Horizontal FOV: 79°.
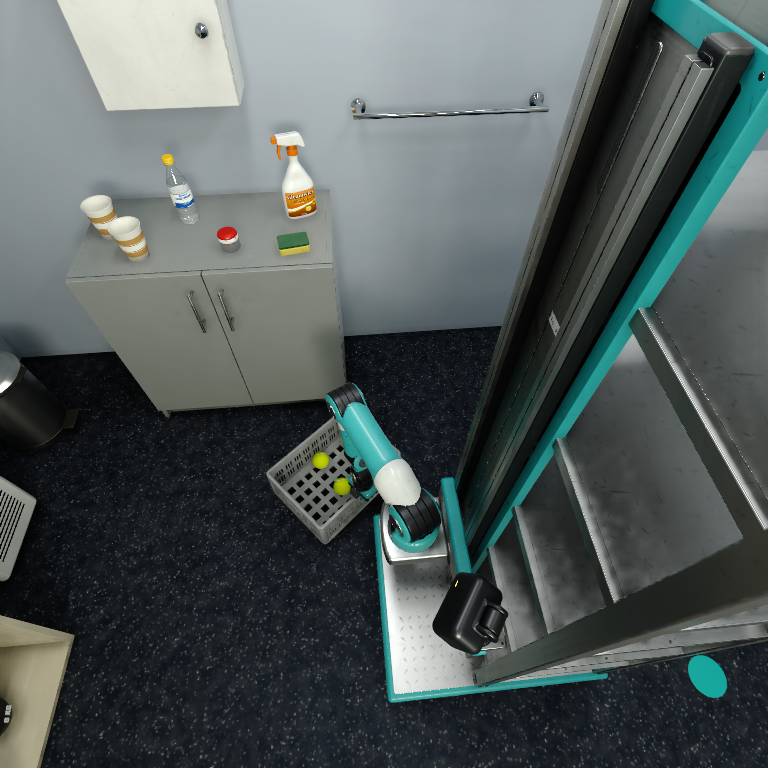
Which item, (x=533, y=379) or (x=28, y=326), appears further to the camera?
(x=28, y=326)

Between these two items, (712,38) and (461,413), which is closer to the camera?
(712,38)

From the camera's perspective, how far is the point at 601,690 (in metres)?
1.47

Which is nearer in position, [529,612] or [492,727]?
[529,612]

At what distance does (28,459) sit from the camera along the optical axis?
6.317ft

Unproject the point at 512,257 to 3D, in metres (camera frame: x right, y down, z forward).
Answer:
(0.557, -0.548, 2.015)

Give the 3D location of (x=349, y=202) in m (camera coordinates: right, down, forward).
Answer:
(-0.128, -0.674, 1.729)

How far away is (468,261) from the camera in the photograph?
6.596 feet

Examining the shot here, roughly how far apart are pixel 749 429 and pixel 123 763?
1800 millimetres

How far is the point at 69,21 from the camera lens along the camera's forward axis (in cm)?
110.6

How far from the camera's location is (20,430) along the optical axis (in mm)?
1836

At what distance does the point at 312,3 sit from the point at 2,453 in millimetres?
2038

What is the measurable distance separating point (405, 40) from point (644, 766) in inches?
87.22

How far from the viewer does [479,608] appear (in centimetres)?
79.7

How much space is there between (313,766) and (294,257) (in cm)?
151.7

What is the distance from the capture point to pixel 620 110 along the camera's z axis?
0.45m

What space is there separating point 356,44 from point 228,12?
0.35m

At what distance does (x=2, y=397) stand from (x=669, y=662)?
97.87 inches

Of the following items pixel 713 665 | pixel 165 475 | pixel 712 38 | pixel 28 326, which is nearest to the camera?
pixel 712 38

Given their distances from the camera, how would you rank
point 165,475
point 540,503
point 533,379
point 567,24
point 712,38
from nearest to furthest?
1. point 712,38
2. point 533,379
3. point 540,503
4. point 567,24
5. point 165,475

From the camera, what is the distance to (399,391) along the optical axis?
2134 mm

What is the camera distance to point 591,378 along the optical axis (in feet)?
1.79

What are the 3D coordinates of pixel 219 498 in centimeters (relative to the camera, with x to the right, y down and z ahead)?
(-64.8, 45.1, 183.2)
